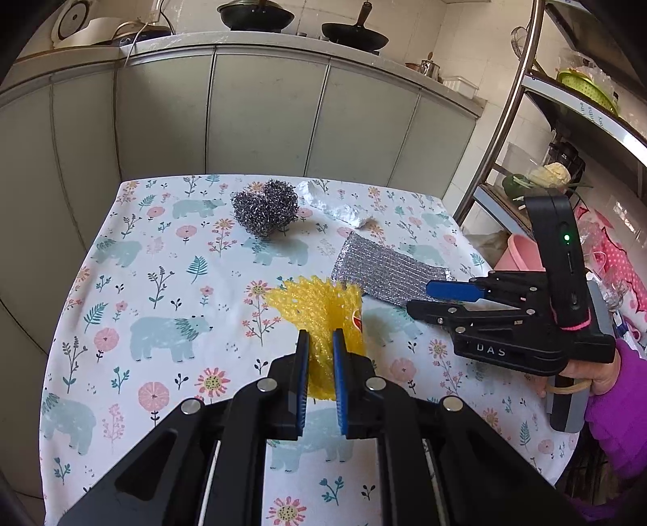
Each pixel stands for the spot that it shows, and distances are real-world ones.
Q: If I drew a straight line from point (x=198, y=355) to point (x=285, y=438), how long would it be?
A: It comes to 109 millimetres.
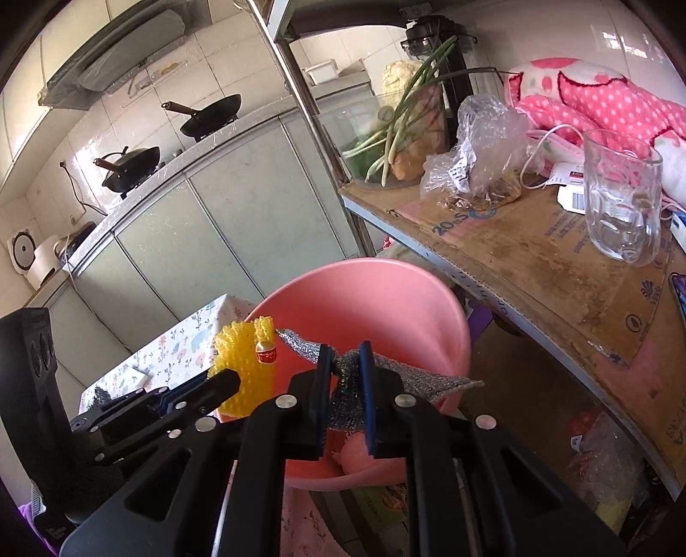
Q: If I drew a straight line from point (x=389, y=166) to point (x=273, y=252), how long would it be?
A: It comes to 755 millimetres.
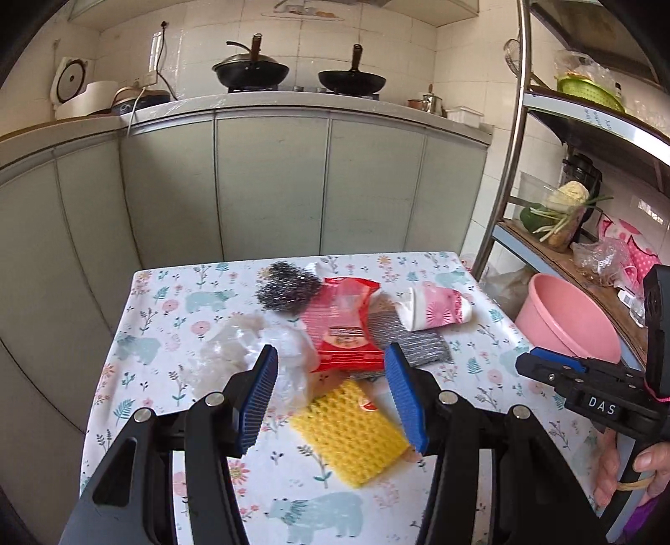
Q: If I drew a straight line from point (x=349, y=220) to point (x=480, y=309), how long would it be?
A: It comes to 775 millimetres.
